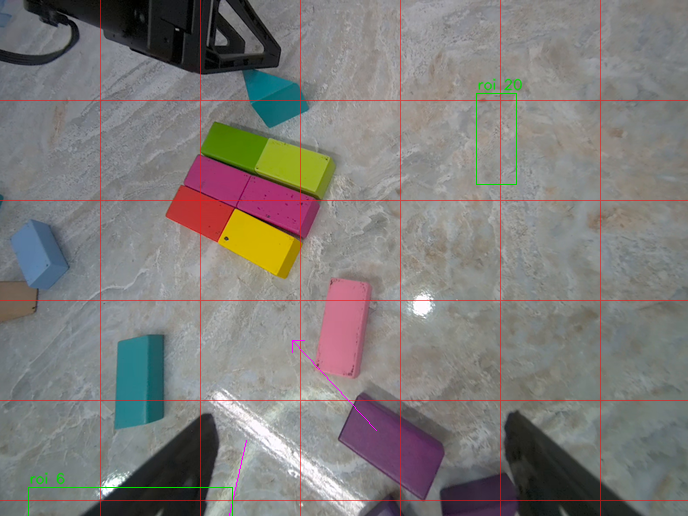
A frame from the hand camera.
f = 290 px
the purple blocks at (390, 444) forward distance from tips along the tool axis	2.0 inches
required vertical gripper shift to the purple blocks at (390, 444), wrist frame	down: 3.3 inches
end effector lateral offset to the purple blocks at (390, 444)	right: 0.6 inches
